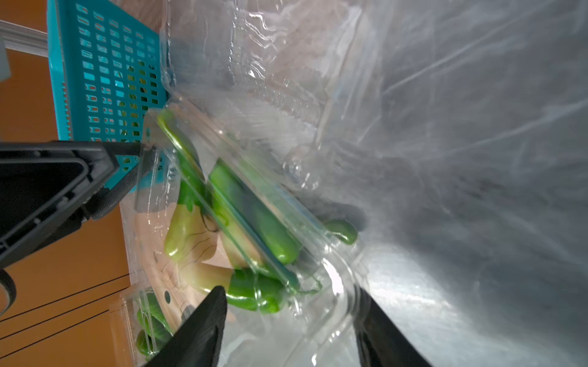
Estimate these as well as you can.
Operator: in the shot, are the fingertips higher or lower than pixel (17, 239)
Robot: Lower
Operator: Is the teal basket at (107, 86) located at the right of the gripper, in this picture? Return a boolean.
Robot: False
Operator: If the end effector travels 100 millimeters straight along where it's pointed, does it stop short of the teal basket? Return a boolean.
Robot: True
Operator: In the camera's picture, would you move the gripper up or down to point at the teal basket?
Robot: Up
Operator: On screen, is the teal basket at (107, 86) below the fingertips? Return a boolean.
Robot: False
